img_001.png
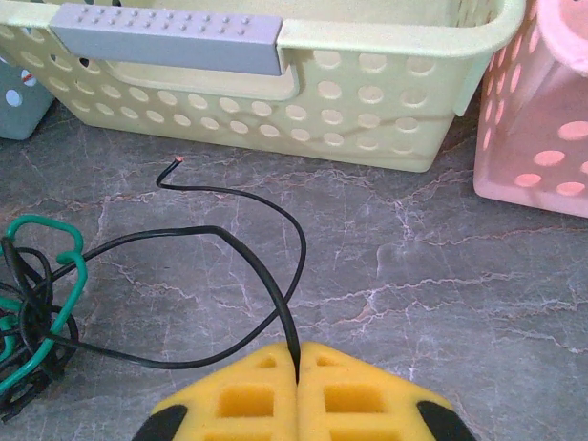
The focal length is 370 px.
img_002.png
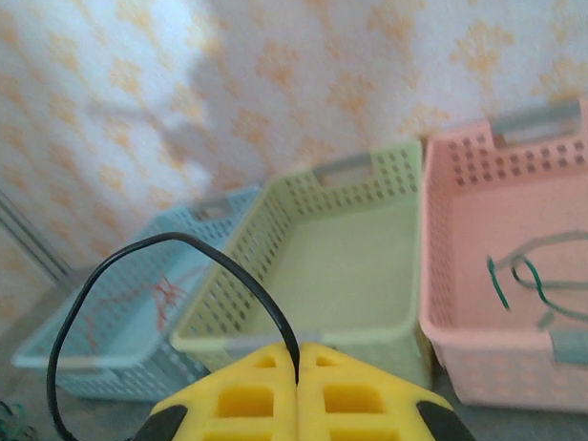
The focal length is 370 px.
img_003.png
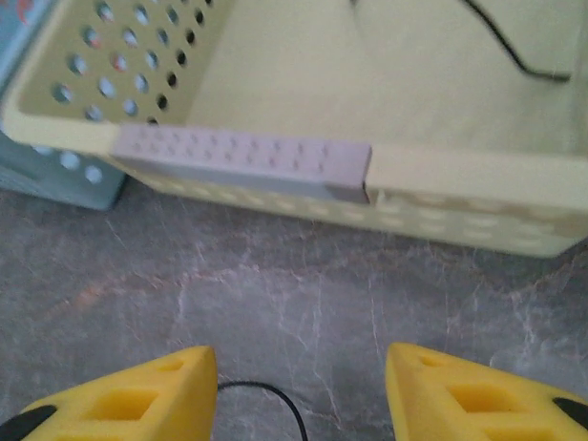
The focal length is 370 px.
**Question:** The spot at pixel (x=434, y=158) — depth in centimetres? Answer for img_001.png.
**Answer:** 17.7 centimeters

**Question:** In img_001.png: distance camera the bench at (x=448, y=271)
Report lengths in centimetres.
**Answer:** 15.4 centimeters

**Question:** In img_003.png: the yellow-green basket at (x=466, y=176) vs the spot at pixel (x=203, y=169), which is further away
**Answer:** The spot at pixel (x=203, y=169)

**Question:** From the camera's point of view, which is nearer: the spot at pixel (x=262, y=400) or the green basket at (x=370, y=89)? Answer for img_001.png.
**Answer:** The spot at pixel (x=262, y=400)

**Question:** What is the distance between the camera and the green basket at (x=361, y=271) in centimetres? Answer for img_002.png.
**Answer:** 41.2 centimeters

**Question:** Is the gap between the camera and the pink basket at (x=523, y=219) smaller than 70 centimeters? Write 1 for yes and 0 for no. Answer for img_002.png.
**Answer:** 1

